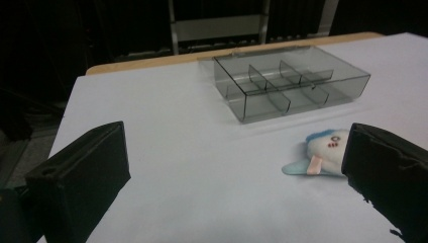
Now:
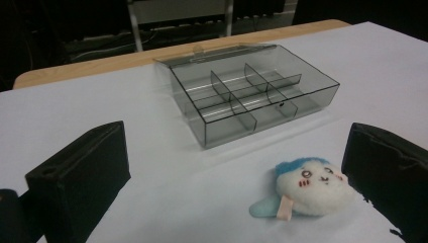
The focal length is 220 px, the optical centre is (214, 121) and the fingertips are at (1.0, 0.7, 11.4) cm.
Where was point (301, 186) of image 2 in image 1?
[330, 147]
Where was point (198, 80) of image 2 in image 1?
[236, 74]
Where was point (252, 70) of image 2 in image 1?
[287, 66]
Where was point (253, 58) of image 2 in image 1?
[289, 56]
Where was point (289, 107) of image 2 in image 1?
[319, 94]
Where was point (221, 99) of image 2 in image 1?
[258, 88]
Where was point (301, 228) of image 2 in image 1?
[329, 186]
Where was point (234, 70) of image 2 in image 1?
[270, 68]
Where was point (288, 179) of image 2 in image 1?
[318, 142]
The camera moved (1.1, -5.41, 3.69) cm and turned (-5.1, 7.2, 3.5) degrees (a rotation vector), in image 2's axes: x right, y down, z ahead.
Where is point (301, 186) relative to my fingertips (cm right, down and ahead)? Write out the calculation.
Same point in image 1: (330, 147)
Lens distortion: small
With the camera's turn undone = (330, 147) rotated by (5.1, -7.2, -3.5) degrees = (297, 121)
Shift in y = 121 - 186 = -65 px
Pixels from centre = 121 - 121 = 0 px
Depth = (focal length * move down - pixels from centre * move ahead) / shift = (220 * (-5.41) - 0 * 3.69) / (-65) = (-1190.2 - 0) / (-65) = -1190.2 / (-65) = 18.3 cm
Right of the camera = (x - centre x) * depth / focal length = (301 - 214) * 18.3 / 220 = 7.2 cm
Down from the camera = (y - centre y) * depth / focal length = (186 - 121) * 18.3 / 220 = 5.4 cm
Offset = (right, down, depth) - fingertips = (7.2, 5.4, 18.3) - (1.0, 0.7, 11.4) = (6.2, 4.7, 6.9) cm
Would closing now pinch that exact spot? no
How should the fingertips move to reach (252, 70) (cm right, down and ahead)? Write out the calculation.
Same point in image 1: (287, 66)
Lens distortion: small
With the camera's turn undone = (287, 66) rotated by (5.1, -7.2, -3.5) degrees = (255, 43)
Shift in y = 43 - 70 = -27 px
Pixels from centre = 43 - 121 = -78 px
Depth = (focal length * move down - pixels from centre * move ahead) / shift = (220 * (-5.41) - (-78) * 3.69) / (-27) = (-1190.2 - (-287.82)) / (-27) = -902.38 / (-27) = 33.4 cm
Right of the camera = (x - centre x) * depth / focal length = (252 - 214) * 33.4 / 220 = 5.8 cm
Down from the camera = (y - centre y) * depth / focal length = (70 - 121) * 33.4 / 220 = -7.7 cm
Offset = (right, down, depth) - fingertips = (5.8, -7.7, 33.4) - (1.0, 0.7, 11.4) = (4.8, -8.4, 22.0) cm
Would closing now pinch that exact spot? no
